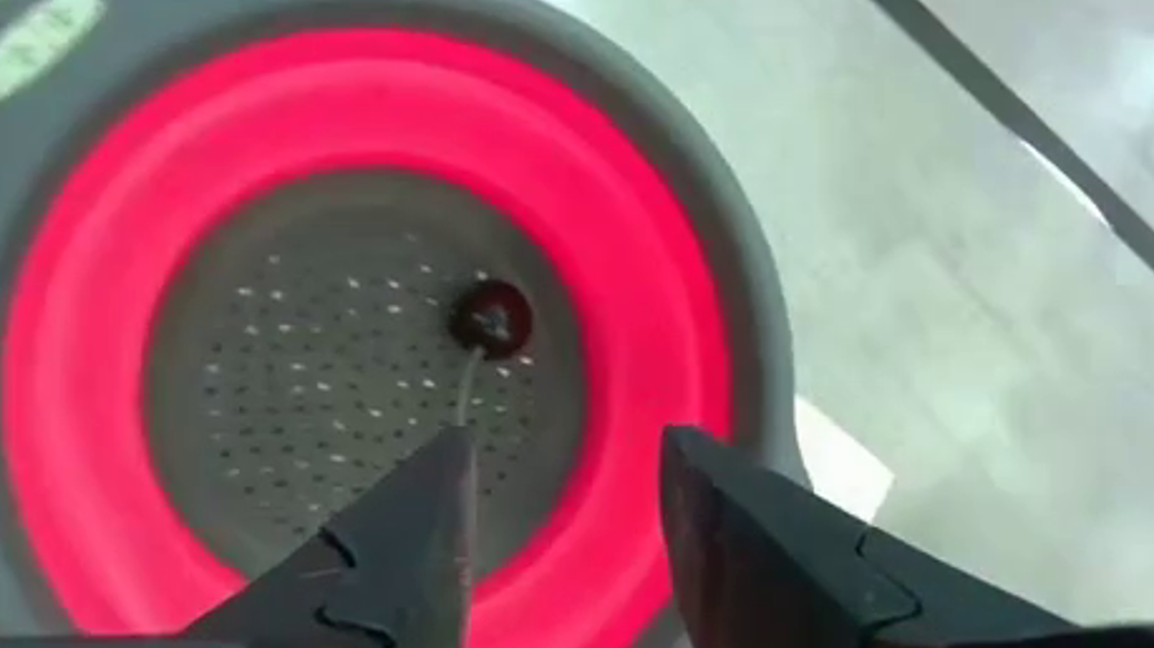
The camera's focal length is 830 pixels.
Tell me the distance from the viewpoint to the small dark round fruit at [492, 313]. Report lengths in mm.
267 mm.
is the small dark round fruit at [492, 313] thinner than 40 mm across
Yes.
